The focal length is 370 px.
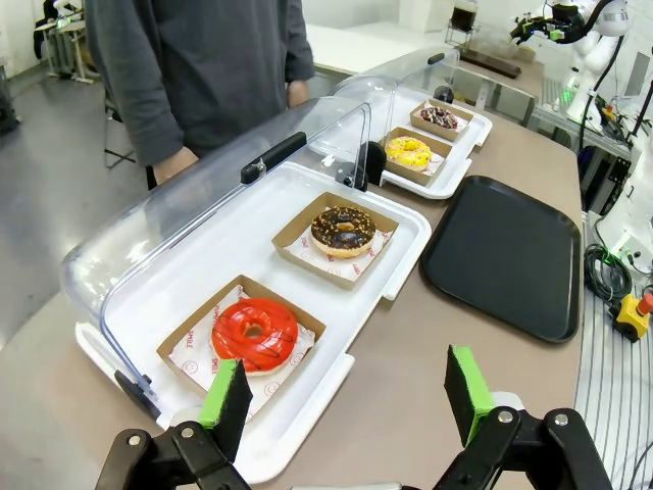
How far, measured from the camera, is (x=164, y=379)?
0.369 metres

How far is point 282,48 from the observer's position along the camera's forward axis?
2.298ft

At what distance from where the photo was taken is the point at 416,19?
1.884 metres

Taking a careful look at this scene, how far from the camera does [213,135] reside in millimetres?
672

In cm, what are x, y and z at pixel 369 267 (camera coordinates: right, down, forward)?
(6.0, 2.4, 50.8)

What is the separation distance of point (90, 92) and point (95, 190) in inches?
78.05

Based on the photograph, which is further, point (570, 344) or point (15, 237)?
point (15, 237)

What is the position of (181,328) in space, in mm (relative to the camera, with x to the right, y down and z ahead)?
(-166, 89, 395)

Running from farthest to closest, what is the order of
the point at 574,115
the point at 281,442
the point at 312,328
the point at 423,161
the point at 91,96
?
the point at 91,96, the point at 574,115, the point at 423,161, the point at 312,328, the point at 281,442

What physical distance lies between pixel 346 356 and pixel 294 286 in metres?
0.128

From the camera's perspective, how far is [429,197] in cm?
62.3

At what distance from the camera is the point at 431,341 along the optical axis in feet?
1.445

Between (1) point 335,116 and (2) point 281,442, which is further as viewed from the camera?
(1) point 335,116

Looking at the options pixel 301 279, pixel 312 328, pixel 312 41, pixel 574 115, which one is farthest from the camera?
pixel 574 115

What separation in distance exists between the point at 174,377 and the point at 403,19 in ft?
7.576

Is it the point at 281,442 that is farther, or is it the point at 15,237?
the point at 15,237

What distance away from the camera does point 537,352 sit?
0.433 metres

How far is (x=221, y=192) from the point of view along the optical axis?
0.315 metres

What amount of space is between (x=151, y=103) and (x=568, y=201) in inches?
33.83

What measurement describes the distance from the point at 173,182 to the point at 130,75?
1.022ft

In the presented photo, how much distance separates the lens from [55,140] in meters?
2.343

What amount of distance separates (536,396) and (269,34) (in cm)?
75.5

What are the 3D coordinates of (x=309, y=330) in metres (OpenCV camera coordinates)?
(-0.019, 0.093, 0.425)
